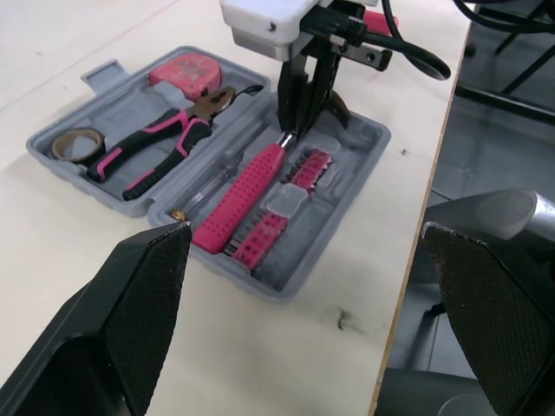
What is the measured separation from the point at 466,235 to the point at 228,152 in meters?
0.22

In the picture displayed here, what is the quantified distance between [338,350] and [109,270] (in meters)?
0.18

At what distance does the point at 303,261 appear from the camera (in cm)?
23.0

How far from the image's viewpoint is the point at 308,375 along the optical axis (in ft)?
0.66

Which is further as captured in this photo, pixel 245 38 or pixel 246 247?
pixel 246 247

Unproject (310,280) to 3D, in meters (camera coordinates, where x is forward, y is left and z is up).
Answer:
(0.235, -0.022, -0.051)

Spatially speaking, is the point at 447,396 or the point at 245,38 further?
the point at 447,396

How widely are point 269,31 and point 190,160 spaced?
12.9 cm

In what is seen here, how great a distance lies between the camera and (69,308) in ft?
0.19

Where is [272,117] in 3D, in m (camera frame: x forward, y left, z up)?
(0.316, 0.005, 0.083)

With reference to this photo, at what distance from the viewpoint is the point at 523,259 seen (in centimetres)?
7.0

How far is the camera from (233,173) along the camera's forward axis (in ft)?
0.91

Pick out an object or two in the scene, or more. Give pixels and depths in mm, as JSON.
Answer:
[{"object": "tape roll", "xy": [77, 141], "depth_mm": 285}, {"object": "pliers", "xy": [180, 151], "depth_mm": 280}, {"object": "tape measure", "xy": [187, 68], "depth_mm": 341}]

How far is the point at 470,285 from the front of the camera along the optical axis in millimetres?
80

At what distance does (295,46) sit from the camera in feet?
0.63

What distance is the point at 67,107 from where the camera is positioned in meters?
0.32

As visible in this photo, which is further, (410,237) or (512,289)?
(410,237)

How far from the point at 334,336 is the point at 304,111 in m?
0.17
